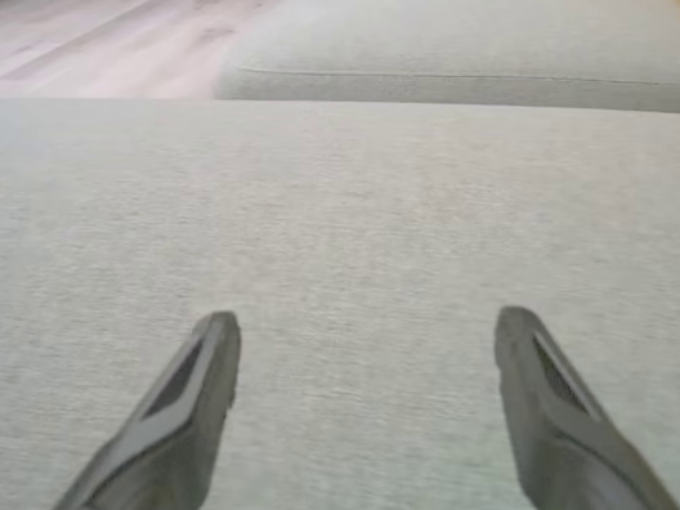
Query: How far is the spot at 447,84 beyond the spot at 122,460 as seen from the camera? Use centimetres. Reply in plain English.
Result: Just about 55.9 centimetres.
Query: How far is the spot at 536,58 beyond the spot at 393,372 as seen from the camera? Use centimetres. Reply in plain English.
Result: Just about 41.6 centimetres.
Query: How far is the spot at 187,150 beyond the spot at 294,374 as seen from the camera? Use centimetres. Reply in plain English.
Result: Just about 15.3 centimetres.
Query: Give me the direct distance from the spot at 281,169 to the spot at 187,150. Use centimetres. Reply in plain English.
Result: I get 6.5 centimetres.
Query: is the spot at 281,169 further away than 14 centimetres from cam
Write 1 for yes and 0 for no.
Result: 1
